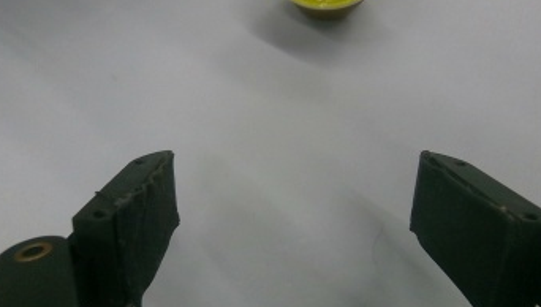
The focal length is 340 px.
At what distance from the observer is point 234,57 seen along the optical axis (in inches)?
6.03

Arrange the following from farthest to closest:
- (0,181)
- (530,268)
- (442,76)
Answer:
1. (442,76)
2. (0,181)
3. (530,268)

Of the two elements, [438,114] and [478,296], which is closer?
[478,296]

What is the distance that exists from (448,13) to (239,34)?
0.338ft

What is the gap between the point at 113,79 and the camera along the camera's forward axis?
147 mm

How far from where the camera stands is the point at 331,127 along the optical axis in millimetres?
138

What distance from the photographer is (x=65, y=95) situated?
0.142 meters

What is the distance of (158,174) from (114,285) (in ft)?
0.089

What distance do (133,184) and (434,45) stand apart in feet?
0.480

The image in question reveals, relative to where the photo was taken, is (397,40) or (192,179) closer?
(192,179)

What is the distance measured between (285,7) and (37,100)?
0.120 meters

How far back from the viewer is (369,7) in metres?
0.170

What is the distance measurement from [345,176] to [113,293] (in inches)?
3.46

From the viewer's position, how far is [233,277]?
112 mm

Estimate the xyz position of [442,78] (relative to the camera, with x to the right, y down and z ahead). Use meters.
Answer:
(0.075, -0.033, 0.151)

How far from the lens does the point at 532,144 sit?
137 millimetres

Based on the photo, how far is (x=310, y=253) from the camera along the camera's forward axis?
4.59 inches

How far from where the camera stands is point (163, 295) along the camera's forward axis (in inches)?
4.29

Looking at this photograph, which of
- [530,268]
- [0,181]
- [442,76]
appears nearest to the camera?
[530,268]

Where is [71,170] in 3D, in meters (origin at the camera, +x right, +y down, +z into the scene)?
(-0.075, 0.006, 0.127)

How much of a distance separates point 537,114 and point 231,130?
4.95 inches

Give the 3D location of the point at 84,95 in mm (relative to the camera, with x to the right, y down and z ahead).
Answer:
(-79, -25, 143)

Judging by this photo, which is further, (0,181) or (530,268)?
(0,181)
